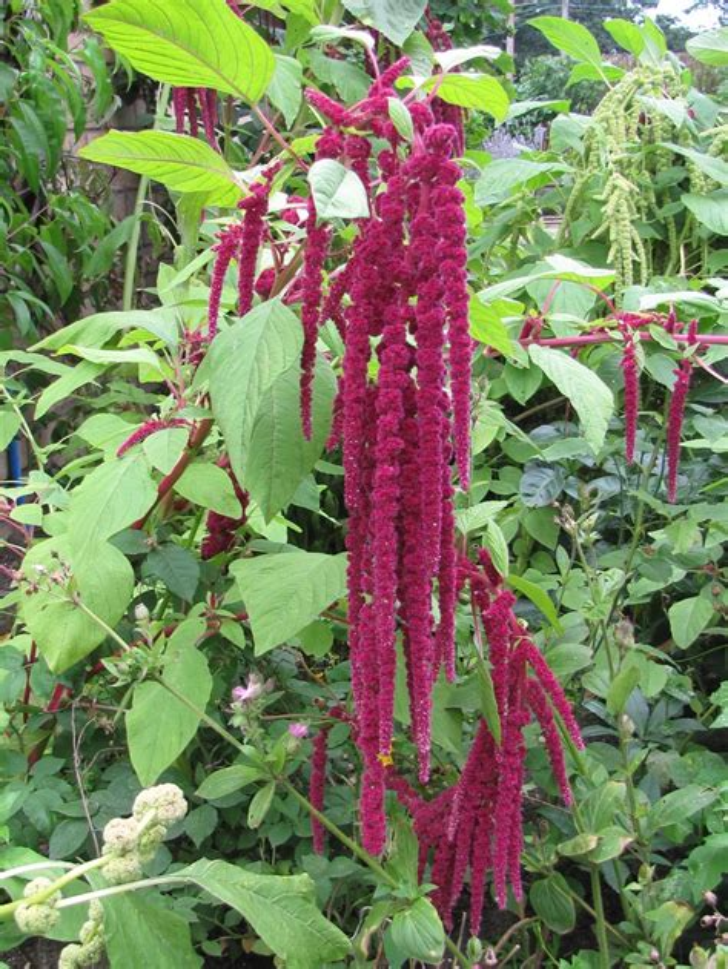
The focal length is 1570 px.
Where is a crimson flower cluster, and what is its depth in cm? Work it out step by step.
Pixel: (393, 410)
Endpoints: (381, 846), (400, 60)
Span in the image = √((400 - 381)² + (846 - 60)²) = 786 px
True span ≈ 46.9 cm
Distance from the camera = focal length × true span / span in the image = 1570 × 46.9 / 786 = 93.7 cm
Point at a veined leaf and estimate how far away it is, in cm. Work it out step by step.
Pixel: (169, 162)
Endpoints: (94, 140), (241, 189)
Span in the image = √((241 - 94)² + (189 - 140)²) = 155 px
True span ≈ 10.4 cm
Distance from the camera = focal length × true span / span in the image = 1570 × 10.4 / 155 = 105.3 cm
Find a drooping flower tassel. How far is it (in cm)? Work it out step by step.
Pixel: (676, 424)
Endpoints: (668, 501), (684, 357)
Span in the image = √((684 - 668)² + (501 - 357)²) = 145 px
True span ≈ 11.7 cm
Distance from the camera = focal length × true span / span in the image = 1570 × 11.7 / 145 = 126.7 cm
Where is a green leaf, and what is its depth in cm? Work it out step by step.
Pixel: (249, 370)
Endpoints: (235, 475), (274, 300)
Span in the image = √((274 - 235)² + (475 - 300)²) = 179 px
True span ≈ 11.4 cm
Distance from the camera = focal length × true span / span in the image = 1570 × 11.4 / 179 = 100.0 cm
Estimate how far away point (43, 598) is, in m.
1.250
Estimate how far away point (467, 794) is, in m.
1.124
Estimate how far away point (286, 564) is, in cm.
116.5
